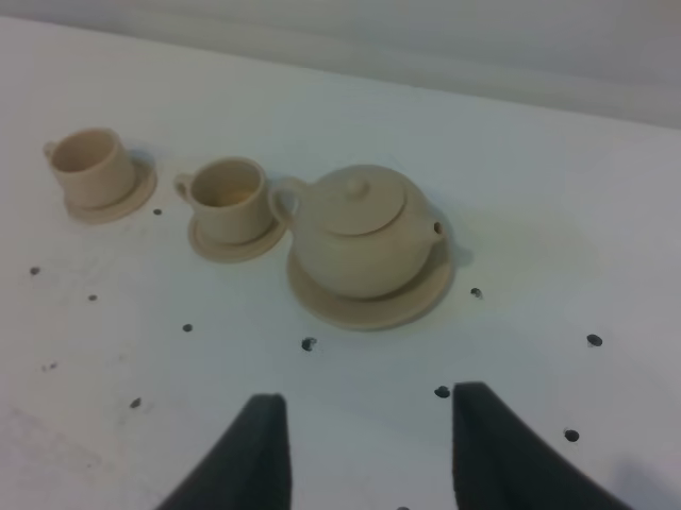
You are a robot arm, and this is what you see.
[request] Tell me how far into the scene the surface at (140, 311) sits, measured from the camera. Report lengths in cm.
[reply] I'd estimate 43.2 centimeters.
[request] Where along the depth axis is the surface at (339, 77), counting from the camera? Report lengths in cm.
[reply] Estimated at 57.1 centimeters.
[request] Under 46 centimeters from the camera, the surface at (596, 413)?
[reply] yes
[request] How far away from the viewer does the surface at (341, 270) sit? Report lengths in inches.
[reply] Depth: 14.8 inches.
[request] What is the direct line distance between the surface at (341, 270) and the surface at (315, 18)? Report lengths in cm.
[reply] approx 31.3 centimeters
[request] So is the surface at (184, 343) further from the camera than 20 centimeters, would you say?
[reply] yes
